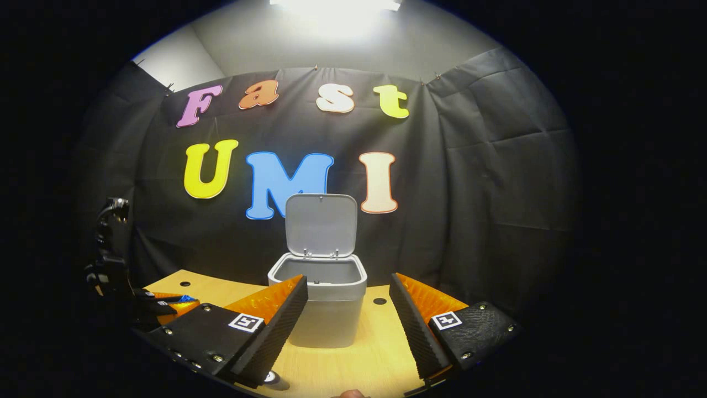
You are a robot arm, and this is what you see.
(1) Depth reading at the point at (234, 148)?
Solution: Around 0.615 m
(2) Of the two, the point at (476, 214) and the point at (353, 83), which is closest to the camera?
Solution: The point at (476, 214)
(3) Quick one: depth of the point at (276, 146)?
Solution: Around 0.665 m
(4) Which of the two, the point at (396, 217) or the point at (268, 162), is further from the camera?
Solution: The point at (396, 217)
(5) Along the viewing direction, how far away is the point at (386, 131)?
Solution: Around 0.774 m
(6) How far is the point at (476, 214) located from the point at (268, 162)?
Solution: Around 0.930 m
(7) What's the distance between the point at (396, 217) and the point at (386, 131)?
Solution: Around 0.469 m
